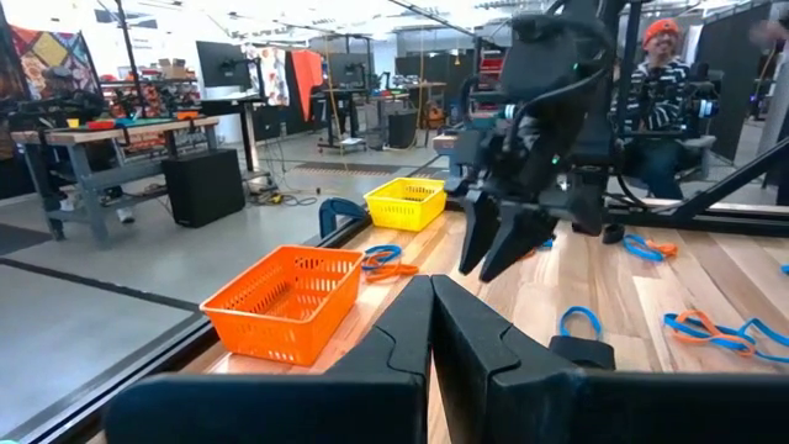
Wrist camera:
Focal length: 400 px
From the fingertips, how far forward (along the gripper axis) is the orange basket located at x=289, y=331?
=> 0.201 m.
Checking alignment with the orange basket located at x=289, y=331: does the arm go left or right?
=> Left.
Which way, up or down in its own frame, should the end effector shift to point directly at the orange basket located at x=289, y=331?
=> Down.
